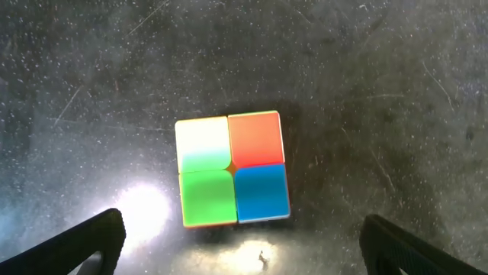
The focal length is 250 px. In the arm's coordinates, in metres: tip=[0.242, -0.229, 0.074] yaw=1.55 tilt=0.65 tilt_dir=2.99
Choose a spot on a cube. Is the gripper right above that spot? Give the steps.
Cube: pixel (232, 169)
Where the gripper would land: (243, 203)
Error right in the image ~ -0.005 m
Error up in the image ~ 0.016 m
Image right, in the arm's axes = (cos(yaw), sin(yaw)) = (cos(1.55), sin(1.55)) = (0.021, 1.000)
Image up, in the arm's axes = (-sin(yaw), cos(yaw)) = (-1.000, 0.021)
Move = error right * image right + error up * image up = -0.005 * (0.021, 1.000) + 0.016 * (-1.000, 0.021) = (-0.016, -0.005) m
New position = tip + move = (0.242, -0.229) + (-0.016, -0.005) = (0.226, -0.234) m
Length of the move = sqrt((-0.016)**2 + (-0.005)**2) = 0.017 m
Lined up (within 0.02 m)? 0.017 < 0.02, so yes
